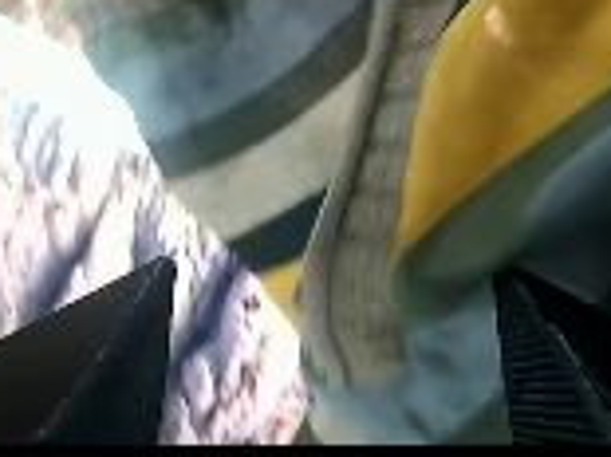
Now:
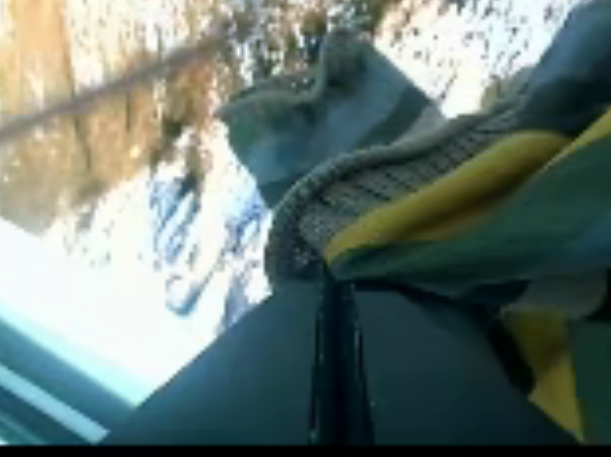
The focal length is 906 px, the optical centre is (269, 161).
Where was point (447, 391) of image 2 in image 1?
on the gripper
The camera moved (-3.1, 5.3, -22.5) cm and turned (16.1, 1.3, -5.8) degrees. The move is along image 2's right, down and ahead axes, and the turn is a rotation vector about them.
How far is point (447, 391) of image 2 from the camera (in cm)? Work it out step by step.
Same point in image 1: it moves with the camera, so can't triangulate
Depth: about 11.4 cm
